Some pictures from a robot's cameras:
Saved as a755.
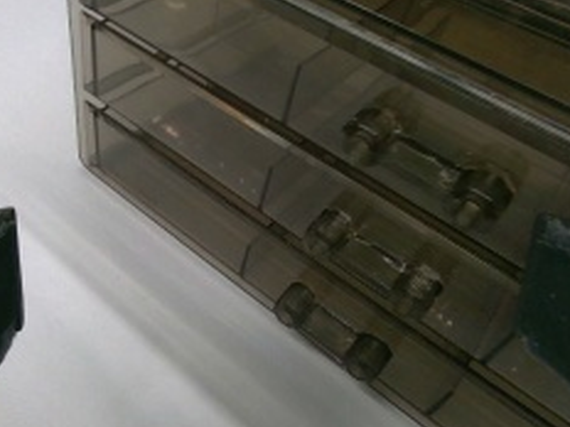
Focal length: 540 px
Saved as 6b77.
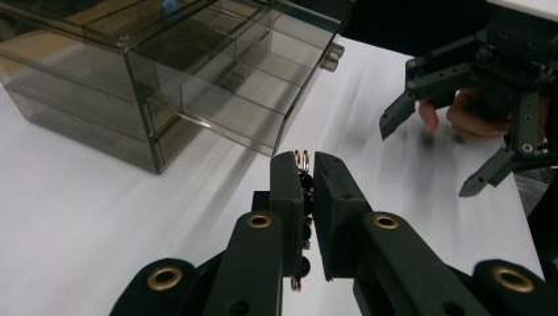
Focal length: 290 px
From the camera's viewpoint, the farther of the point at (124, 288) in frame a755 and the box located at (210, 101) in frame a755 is the point at (124, 288) in frame a755.
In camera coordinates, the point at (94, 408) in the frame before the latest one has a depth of 14.9 centimetres.
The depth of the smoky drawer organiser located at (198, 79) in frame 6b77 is 15.3 centimetres.
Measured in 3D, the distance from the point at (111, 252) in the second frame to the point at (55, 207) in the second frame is 5.5 centimetres.
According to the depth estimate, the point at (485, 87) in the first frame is 10.7 centimetres from the camera.
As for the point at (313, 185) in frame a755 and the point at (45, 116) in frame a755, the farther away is the point at (45, 116) in frame a755.
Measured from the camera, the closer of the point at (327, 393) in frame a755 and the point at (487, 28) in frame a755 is the point at (327, 393) in frame a755.
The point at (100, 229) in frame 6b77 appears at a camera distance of 18.9 centimetres.
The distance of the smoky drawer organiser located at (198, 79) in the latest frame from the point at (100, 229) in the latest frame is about 12.3 centimetres.
